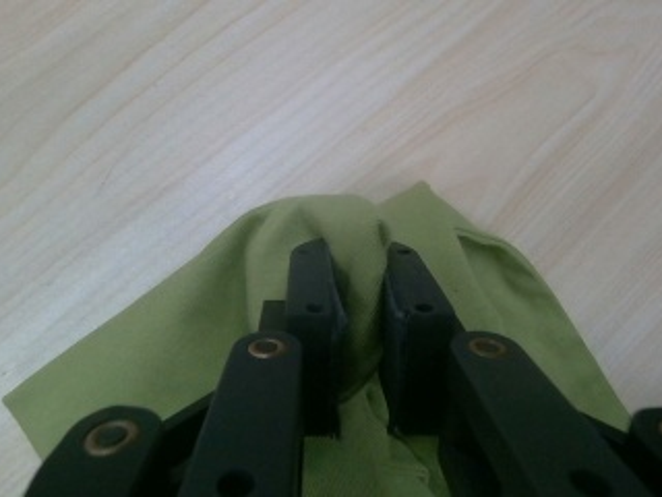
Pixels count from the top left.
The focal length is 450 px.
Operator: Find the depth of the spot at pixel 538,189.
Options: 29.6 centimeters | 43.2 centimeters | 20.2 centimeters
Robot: 20.2 centimeters
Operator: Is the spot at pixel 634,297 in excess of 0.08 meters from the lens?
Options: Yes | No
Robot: Yes
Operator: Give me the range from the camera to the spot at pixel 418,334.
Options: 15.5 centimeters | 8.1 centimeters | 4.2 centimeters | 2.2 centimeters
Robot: 8.1 centimeters
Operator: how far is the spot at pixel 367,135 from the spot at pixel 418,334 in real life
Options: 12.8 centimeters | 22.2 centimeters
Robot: 12.8 centimeters
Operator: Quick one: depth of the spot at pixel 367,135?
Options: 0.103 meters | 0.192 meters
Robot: 0.192 meters
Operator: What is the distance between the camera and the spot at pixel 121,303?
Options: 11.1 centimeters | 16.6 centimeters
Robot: 16.6 centimeters
